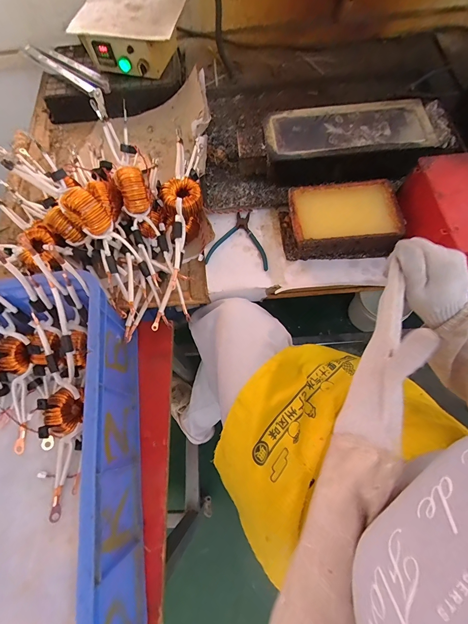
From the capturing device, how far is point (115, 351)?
553 mm

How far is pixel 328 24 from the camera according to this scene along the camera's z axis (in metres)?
0.903

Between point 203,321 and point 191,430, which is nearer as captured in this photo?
point 203,321

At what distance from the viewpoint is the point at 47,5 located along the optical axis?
2.549 ft

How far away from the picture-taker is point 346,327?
1.325 metres

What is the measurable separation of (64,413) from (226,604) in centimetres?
99.7

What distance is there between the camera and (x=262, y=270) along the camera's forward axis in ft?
1.967

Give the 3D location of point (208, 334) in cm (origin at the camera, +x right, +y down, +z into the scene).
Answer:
(-5.0, 4.5, 58.5)

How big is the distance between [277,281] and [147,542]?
509 millimetres

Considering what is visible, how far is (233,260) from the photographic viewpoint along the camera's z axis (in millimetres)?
618

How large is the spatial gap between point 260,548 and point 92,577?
22.1 cm

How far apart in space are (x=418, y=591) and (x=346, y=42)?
4.116 feet

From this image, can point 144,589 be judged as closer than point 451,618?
No

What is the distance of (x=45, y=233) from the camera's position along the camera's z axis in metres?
0.581

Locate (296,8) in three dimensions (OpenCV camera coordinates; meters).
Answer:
(0.180, -0.879, 0.866)

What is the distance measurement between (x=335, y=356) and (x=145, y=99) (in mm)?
802

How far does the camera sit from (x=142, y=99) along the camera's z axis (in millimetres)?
787

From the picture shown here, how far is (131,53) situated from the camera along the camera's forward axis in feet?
2.375

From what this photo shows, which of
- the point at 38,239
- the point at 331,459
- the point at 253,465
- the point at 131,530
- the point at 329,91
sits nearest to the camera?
the point at 331,459

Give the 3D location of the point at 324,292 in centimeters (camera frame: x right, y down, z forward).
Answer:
(18.1, -3.9, 60.1)

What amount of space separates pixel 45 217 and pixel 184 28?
75.6cm

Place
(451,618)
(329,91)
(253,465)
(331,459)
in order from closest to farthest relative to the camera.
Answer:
(451,618) → (331,459) → (253,465) → (329,91)

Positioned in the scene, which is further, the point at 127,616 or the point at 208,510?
the point at 208,510
